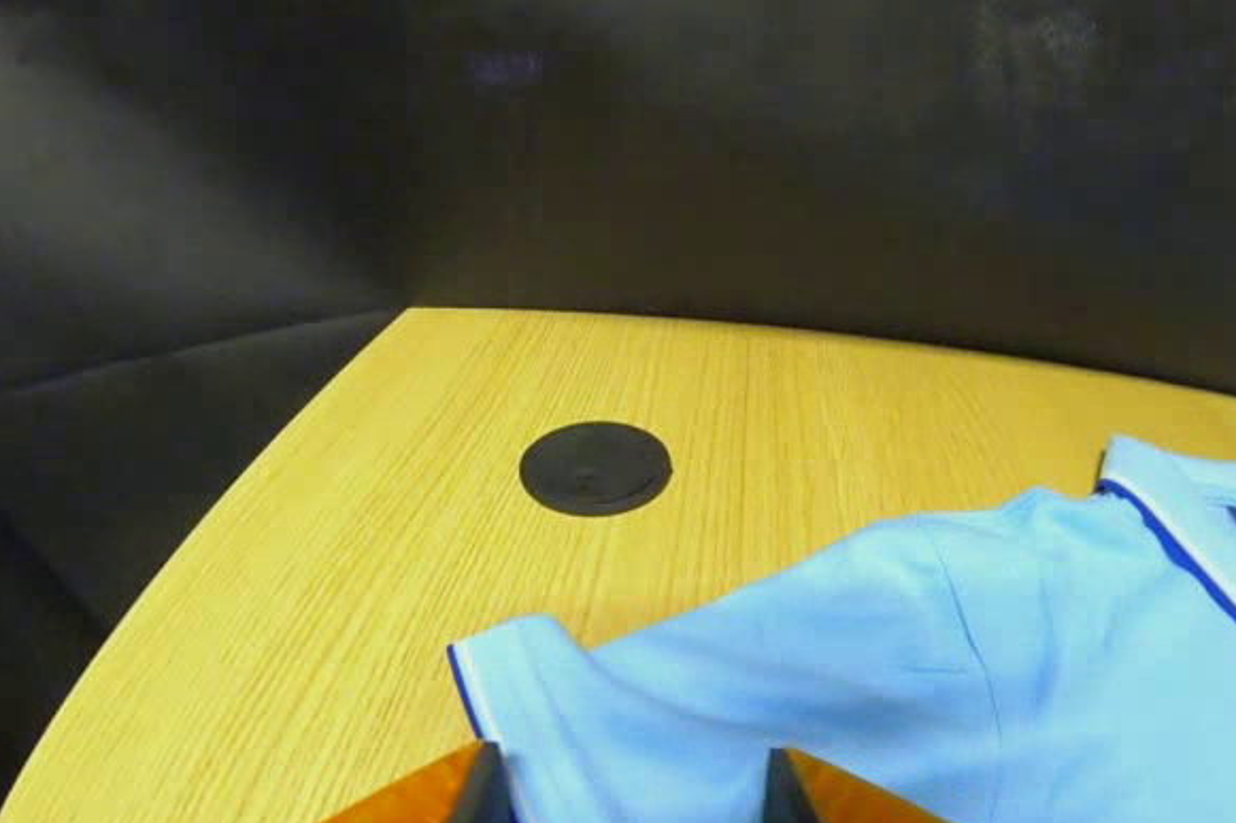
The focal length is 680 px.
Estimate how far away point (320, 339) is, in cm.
32.8
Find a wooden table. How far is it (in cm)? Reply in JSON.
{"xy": [307, 628], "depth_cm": 17.4}
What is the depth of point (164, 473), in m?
0.355
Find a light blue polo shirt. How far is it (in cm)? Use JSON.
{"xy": [1111, 711], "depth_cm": 15.0}
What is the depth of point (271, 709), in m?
0.151
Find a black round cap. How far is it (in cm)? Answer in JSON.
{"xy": [596, 468], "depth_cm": 23.5}
